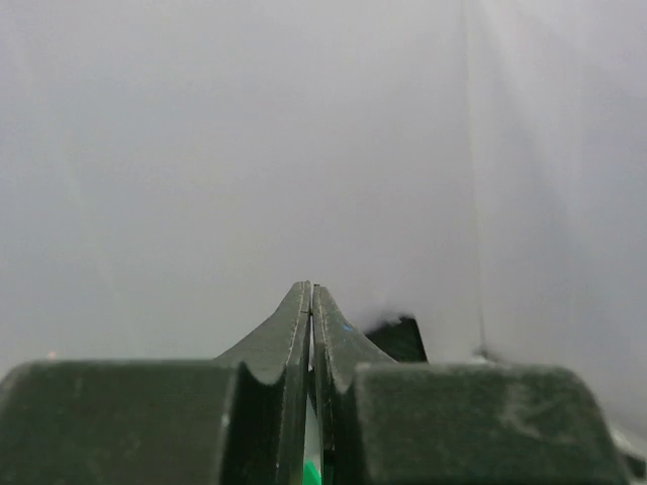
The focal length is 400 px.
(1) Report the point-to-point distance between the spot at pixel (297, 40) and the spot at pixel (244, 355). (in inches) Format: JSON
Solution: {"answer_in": 28.0}
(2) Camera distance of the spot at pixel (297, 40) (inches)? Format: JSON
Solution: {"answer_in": 26.9}
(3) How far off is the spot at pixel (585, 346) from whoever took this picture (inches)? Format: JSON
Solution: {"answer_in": 33.3}
